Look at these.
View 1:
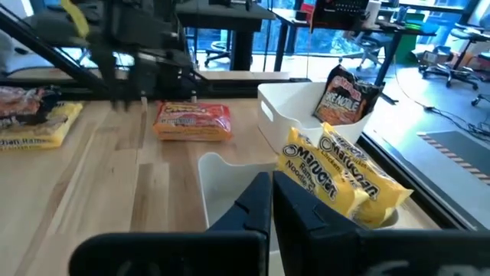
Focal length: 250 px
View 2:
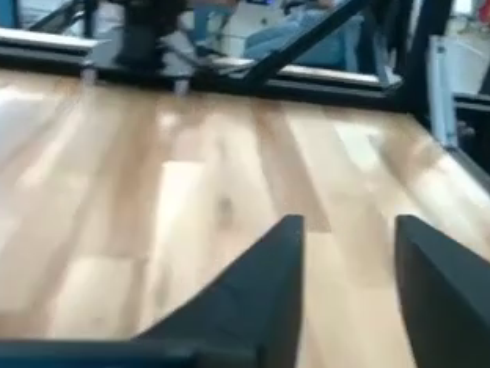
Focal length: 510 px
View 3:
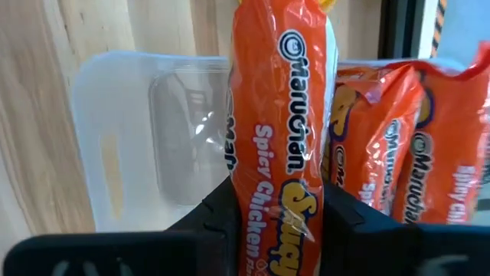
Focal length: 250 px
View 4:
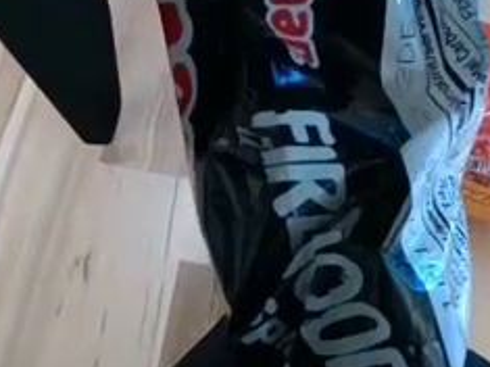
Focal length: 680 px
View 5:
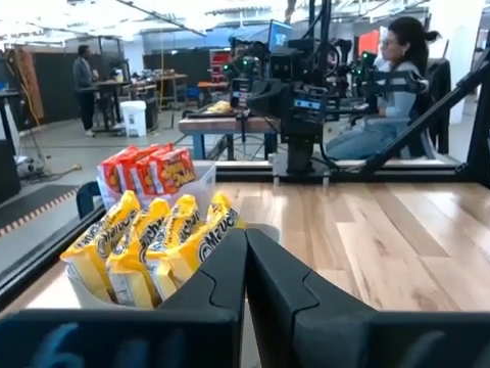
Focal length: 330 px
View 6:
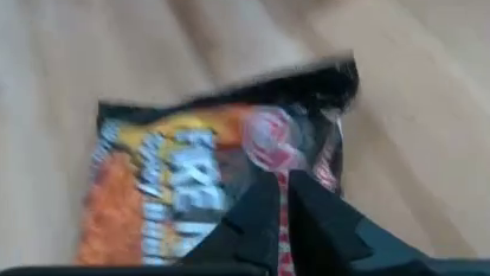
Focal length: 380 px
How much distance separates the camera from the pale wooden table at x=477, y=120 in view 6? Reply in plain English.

Somewhere near 0.139 m.

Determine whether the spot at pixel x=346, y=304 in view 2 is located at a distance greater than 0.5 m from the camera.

Nope.

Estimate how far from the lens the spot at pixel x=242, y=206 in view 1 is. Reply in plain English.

Somewhere near 0.071 m.

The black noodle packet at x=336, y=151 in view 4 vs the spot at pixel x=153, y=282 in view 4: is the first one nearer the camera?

Yep.

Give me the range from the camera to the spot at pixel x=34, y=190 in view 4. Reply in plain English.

The spot at pixel x=34, y=190 in view 4 sits about 0.290 m away.

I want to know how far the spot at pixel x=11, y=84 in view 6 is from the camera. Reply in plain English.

It's 0.258 m away.

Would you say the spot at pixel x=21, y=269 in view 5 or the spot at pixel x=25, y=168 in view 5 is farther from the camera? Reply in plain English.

It would be the spot at pixel x=25, y=168 in view 5.

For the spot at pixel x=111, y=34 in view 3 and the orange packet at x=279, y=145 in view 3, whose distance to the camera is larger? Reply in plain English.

The spot at pixel x=111, y=34 in view 3, I'd say.

